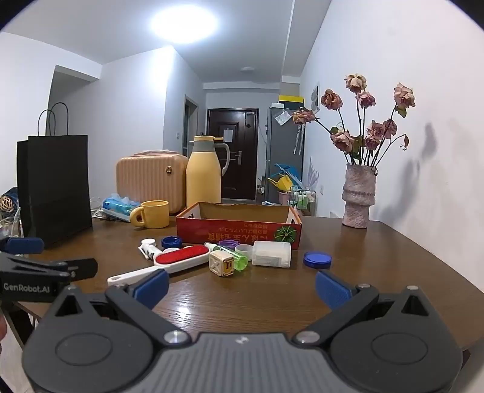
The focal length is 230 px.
Prompt: Picture this frame reflected across its vertical center line. On which side of the white tube, right or left, does the green bottle @ (237, 256) land?
Response: left

Prompt: If a cursor that belongs on the white tube sat on the green bottle @ (237, 256) instead, which way would it be off, left or right?
Response: right

